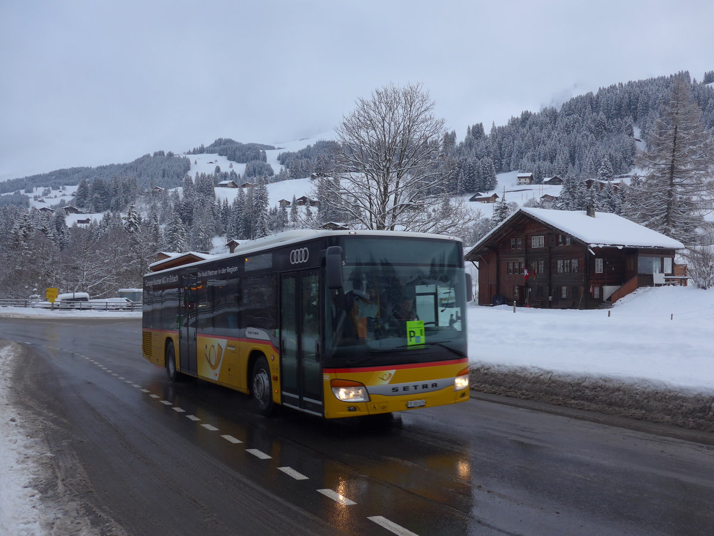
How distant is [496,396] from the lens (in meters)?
11.3

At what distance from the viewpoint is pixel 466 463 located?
656cm

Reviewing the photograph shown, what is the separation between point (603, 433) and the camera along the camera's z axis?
7906 millimetres

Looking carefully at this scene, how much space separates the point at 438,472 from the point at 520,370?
6716 mm

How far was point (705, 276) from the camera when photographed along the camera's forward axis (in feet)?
113

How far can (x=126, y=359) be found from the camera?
19484 mm

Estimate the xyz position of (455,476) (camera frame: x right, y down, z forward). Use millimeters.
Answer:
(1106, 2341, 6059)

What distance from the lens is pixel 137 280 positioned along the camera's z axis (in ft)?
239

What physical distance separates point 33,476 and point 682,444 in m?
8.24

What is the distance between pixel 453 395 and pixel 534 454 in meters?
1.48

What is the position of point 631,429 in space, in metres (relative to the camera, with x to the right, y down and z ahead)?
(4.16, 2.44, 8.18)

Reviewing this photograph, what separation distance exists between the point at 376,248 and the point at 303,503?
367 centimetres

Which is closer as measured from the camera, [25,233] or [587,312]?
[587,312]

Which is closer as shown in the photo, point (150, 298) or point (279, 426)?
point (279, 426)

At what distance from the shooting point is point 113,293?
71438mm

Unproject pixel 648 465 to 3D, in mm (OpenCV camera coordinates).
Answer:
(3434, 2326, 6363)

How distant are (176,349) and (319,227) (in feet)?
57.4

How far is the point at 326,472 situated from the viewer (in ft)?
20.9

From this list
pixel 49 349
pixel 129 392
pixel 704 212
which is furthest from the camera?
pixel 704 212

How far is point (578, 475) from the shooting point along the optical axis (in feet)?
19.9

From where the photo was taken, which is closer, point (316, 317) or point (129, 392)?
point (316, 317)

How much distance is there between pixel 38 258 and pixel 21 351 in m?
52.4

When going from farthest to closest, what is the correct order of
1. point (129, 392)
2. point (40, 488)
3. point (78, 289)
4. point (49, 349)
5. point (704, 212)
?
point (78, 289) > point (704, 212) > point (49, 349) > point (129, 392) > point (40, 488)
